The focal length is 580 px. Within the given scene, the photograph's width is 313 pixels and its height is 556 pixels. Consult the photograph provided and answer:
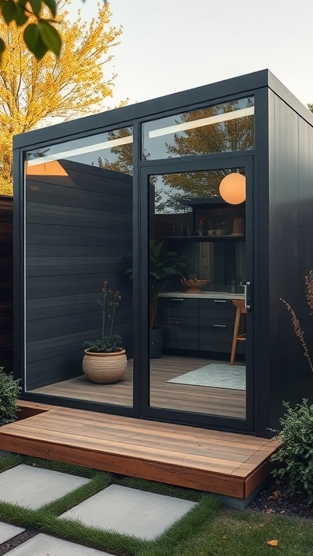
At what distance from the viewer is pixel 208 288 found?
416 cm

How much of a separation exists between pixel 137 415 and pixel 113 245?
146 cm

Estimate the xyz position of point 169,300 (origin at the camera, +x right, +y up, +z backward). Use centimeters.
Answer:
(10, -17, -435)

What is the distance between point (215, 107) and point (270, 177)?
0.66m

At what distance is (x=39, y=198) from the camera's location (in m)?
5.39

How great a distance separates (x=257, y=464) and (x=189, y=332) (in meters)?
1.13

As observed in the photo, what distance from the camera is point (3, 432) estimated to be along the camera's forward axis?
4324mm

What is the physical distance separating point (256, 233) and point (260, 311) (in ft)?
1.71

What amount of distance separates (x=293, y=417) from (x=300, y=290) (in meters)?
1.33

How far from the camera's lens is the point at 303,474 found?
3297 millimetres

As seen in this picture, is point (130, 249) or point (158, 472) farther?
point (130, 249)

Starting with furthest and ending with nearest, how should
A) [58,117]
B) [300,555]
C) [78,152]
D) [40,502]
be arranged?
1. [58,117]
2. [78,152]
3. [40,502]
4. [300,555]

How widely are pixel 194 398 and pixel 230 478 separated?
104 centimetres

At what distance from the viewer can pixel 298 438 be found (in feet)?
11.2

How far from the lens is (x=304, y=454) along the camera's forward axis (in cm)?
334

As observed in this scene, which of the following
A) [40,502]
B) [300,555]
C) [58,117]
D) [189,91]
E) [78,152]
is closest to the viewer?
[300,555]

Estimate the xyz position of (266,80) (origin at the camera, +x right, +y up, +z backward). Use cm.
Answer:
(73, 132, -380)

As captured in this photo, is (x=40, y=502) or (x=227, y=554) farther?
(x=40, y=502)

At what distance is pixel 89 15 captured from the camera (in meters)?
10.8

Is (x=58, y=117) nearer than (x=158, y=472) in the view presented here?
No

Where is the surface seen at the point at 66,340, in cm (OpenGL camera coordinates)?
(-85, -59, -557)

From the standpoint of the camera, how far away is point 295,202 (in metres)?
4.52

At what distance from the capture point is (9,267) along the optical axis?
572 centimetres
